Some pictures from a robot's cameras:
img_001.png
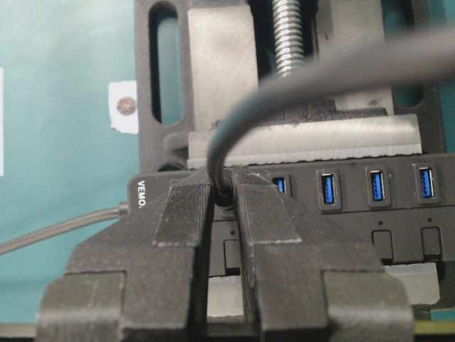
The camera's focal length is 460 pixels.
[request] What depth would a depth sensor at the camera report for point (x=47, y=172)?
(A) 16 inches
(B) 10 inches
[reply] B
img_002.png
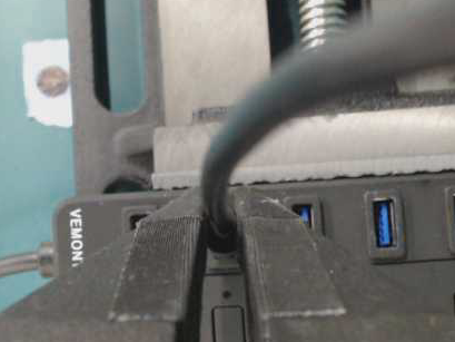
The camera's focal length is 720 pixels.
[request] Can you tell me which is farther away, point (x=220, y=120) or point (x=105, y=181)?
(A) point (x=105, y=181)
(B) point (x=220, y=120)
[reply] A
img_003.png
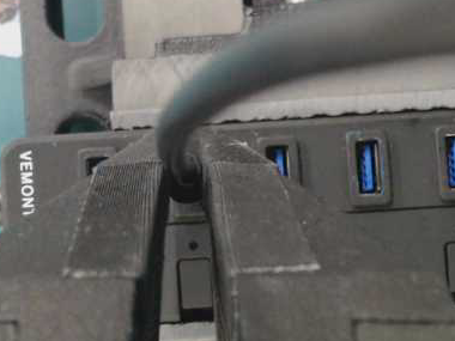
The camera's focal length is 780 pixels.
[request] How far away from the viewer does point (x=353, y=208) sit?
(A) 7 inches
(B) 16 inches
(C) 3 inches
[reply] A
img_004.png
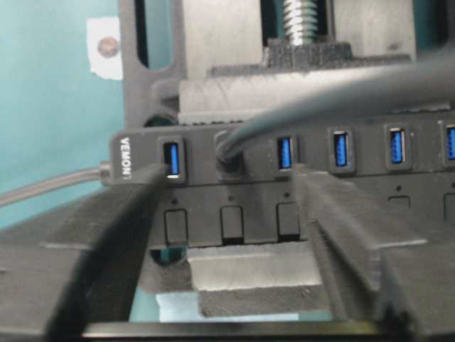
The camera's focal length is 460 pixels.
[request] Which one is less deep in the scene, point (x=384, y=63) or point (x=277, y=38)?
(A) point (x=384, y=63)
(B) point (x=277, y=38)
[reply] A
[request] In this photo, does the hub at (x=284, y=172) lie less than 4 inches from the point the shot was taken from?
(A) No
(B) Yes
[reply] A
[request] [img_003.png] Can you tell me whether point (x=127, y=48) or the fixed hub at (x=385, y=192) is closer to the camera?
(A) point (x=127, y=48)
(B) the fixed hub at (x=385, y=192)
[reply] B
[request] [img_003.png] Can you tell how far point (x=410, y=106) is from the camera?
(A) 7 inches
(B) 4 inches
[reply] A
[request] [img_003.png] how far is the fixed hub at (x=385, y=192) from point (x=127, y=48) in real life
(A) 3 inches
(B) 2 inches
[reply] A
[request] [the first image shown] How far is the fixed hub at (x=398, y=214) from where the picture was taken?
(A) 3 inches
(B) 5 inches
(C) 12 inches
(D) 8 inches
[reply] D
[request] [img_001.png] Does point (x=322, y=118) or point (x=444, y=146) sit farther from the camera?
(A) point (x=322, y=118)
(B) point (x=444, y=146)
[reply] B
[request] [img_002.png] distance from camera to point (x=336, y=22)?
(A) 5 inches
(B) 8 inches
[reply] B
